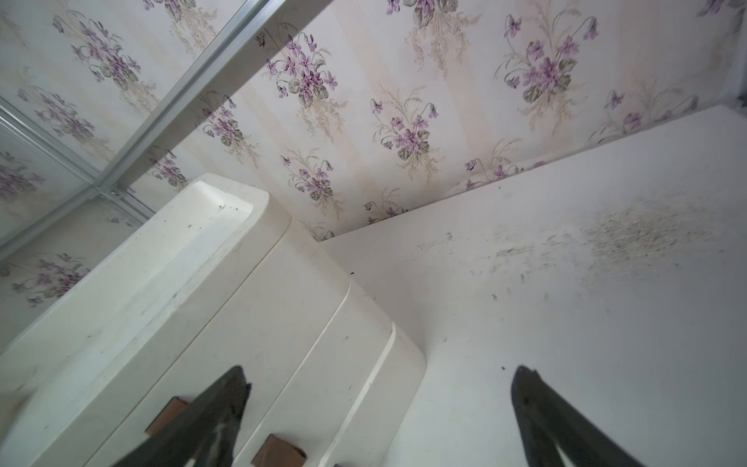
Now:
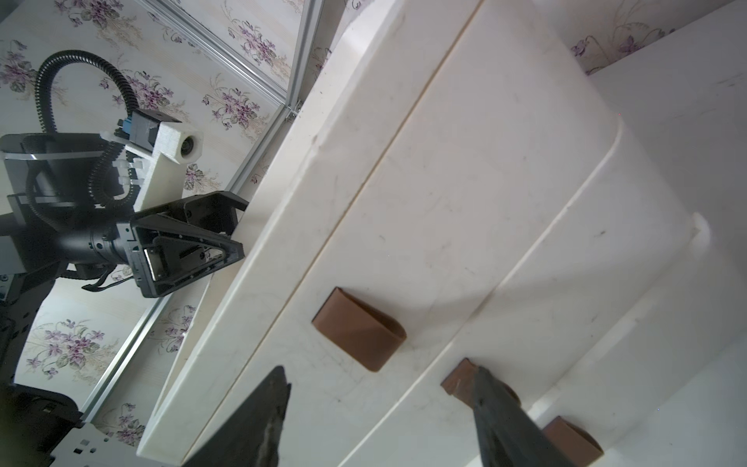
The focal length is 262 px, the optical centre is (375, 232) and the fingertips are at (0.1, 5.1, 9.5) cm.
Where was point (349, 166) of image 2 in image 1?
[198, 314]
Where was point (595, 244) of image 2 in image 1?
[344, 344]
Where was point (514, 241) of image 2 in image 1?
[298, 349]
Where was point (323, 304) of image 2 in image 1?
[159, 413]
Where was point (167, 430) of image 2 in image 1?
out of view
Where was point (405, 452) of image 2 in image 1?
out of view
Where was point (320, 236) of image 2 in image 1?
[168, 360]
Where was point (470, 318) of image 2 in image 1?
[274, 403]
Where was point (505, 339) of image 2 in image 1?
[295, 416]
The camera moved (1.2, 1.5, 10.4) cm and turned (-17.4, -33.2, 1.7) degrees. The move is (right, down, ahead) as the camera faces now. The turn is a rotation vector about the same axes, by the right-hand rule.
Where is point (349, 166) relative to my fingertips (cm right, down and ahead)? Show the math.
Same point in image 1: (198, 314)
Lens distortion: small, but non-square pixels can throw off triangulation
Estimated depth ≈ 9.9 cm
Right of the camera ≈ -1.0 cm
Down from the camera ≈ -2.3 cm
Offset = (right, down, depth) − fingertips = (-1.0, -2.3, 9.9) − (0.1, 5.1, 9.5) = (-1.1, -7.4, 0.4) cm
Is that point where the fingertips would close? no
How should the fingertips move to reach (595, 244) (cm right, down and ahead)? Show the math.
Same point in image 1: (344, 344)
Lens distortion: small
Corrected for the turn = (344, 344) rotated by (17.4, 33.2, -1.7) degrees = (505, 262)
Parallax in x = 505 − 595 = -90 px
Pixels from centre = 505 − 375 = 130 px
Depth = (focal length × move right − pixels from centre × move ahead) ÷ parallax = (262 × 1.2 − 130 × 10.4) ÷ (-90) = (314.4 − 1352) ÷ (-90) = -1037.6 ÷ (-90) = 11.5 cm
Right of the camera = (x − centre x) × depth ÷ focal length = (595 − 375) × 11.5 ÷ 262 = 9.7 cm
Down from the camera = (y − centre y) × depth ÷ focal length = (244 − 232) × 11.5 ÷ 262 = 0.5 cm
Offset = (right, down, depth) − fingertips = (9.7, 0.5, 11.5) − (0.1, 5.1, 9.5) = (9.6, -4.6, 2.0) cm
Is that point where the fingertips would close? no
